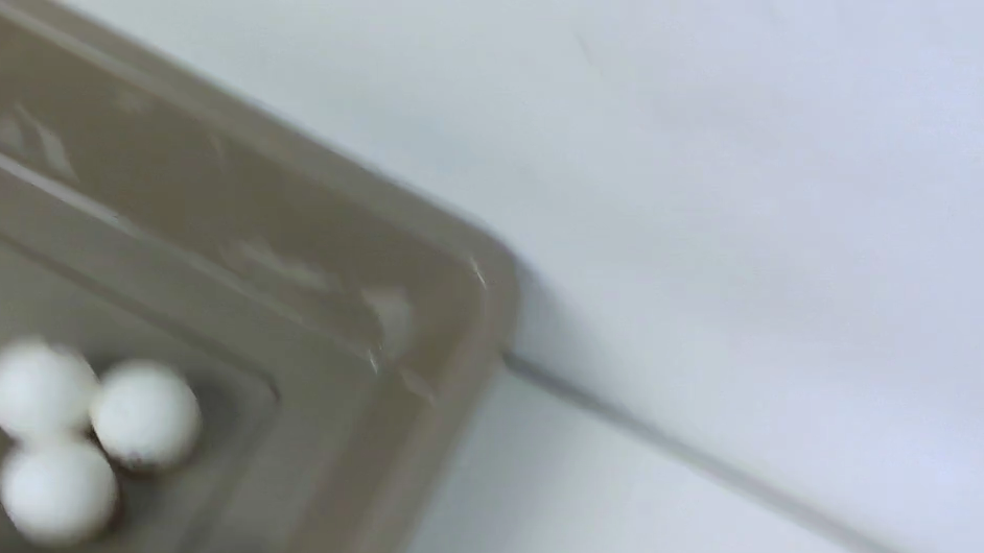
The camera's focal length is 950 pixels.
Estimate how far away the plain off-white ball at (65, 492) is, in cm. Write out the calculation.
Real span ≈ 4.0 cm
Edges: (1, 500), (116, 486)
Span in pixels = √((116 - 1)² + (500 - 486)²) = 116 px
Depth = focal length × real span / span in pixels = 950 × 4.0 / 116 = 32.8 cm
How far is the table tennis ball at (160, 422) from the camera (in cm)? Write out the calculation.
Real span ≈ 4.0 cm
Edges: (97, 394), (196, 438)
Span in pixels = √((196 - 97)² + (438 - 394)²) = 108 px
Depth = focal length × real span / span in pixels = 950 × 4.0 / 108 = 35.2 cm
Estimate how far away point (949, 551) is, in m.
0.400
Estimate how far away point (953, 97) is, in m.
0.204
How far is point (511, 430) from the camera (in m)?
0.398
